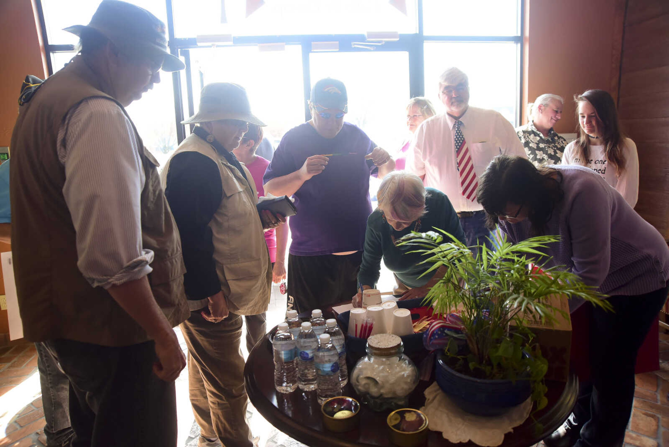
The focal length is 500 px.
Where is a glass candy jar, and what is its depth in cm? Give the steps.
Pixel: (384, 374)
Edges: (383, 409), (385, 334)
Span in the image = √((385 − 383)² + (409 − 334)²) = 75 px
Physical span ≈ 20.2 cm
Distance from the camera = focal length × physical span / span in the image = 500 × 20.2 / 75 = 134.7 cm
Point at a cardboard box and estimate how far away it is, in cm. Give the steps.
Pixel: (555, 340)
Edges: (553, 296), (557, 380)
Span in the image = √((557 − 553)² + (380 − 296)²) = 84 px
Physical span ≈ 24.2 cm
Distance from the camera = focal length × physical span / span in the image = 500 × 24.2 / 84 = 144.0 cm
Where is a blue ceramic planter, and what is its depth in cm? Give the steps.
Pixel: (480, 391)
Edges: (437, 378), (524, 401)
Span in the image = √((524 − 437)² + (401 − 378)²) = 90 px
Physical span ≈ 22.2 cm
Distance from the camera = focal length × physical span / span in the image = 500 × 22.2 / 90 = 123.3 cm
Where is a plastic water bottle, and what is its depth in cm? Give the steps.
Pixel: (284, 360)
Edges: (282, 323), (286, 392)
Span in the image = √((286 − 282)² + (392 − 323)²) = 69 px
Physical span ≈ 20.9 cm
Distance from the camera = focal length × physical span / span in the image = 500 × 20.9 / 69 = 151.4 cm
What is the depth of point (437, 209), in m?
2.273
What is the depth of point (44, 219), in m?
1.234
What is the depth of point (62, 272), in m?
1.248
